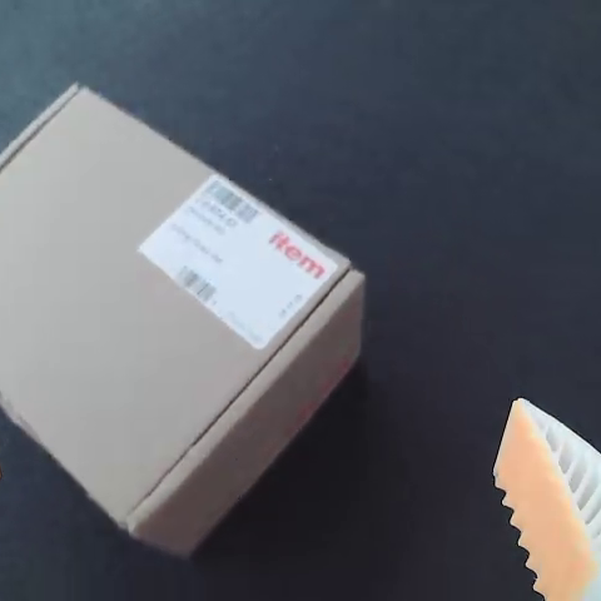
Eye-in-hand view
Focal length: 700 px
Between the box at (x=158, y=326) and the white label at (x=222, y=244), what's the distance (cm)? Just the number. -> 4.1
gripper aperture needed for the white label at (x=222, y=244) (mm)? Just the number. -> 45
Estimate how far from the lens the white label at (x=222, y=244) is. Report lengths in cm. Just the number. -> 27.1
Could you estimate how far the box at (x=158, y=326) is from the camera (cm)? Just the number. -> 26.0
